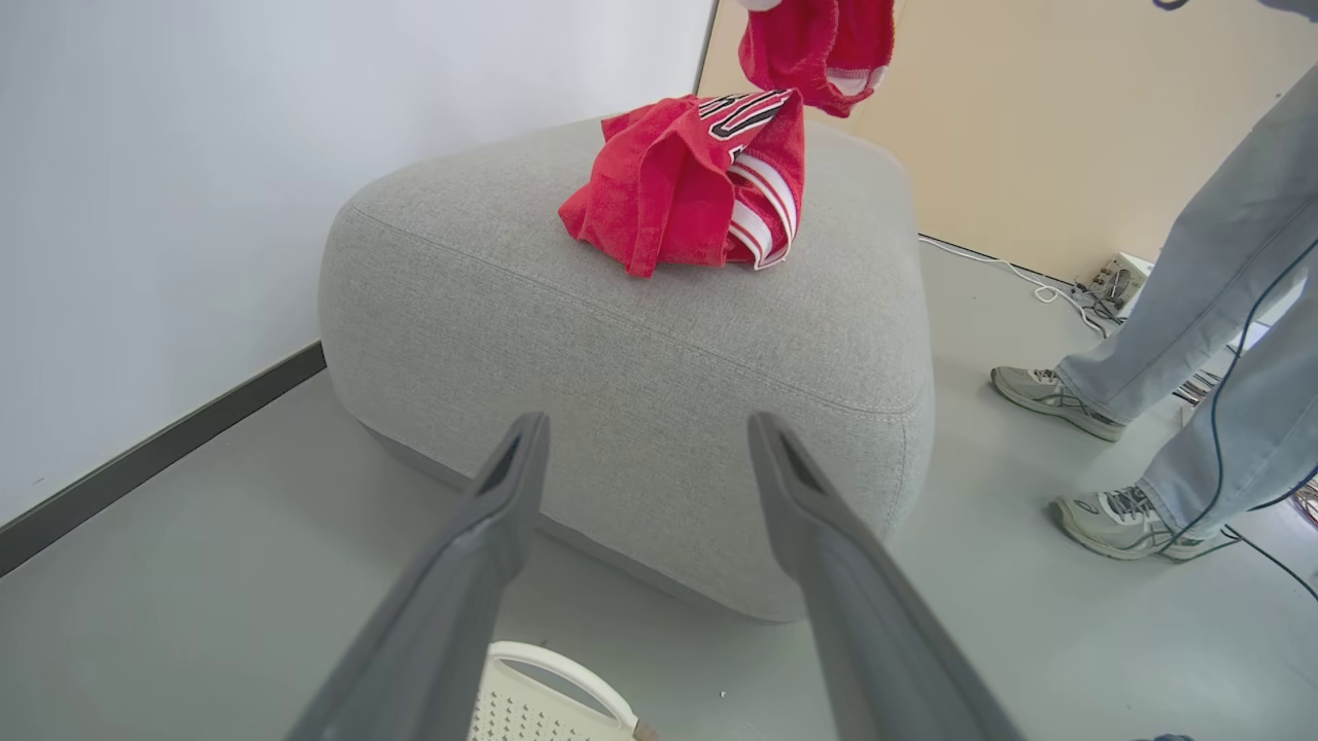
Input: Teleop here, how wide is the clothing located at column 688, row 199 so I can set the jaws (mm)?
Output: Something like 103 millimetres.
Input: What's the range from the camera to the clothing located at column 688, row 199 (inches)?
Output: Looks like 12.4 inches.
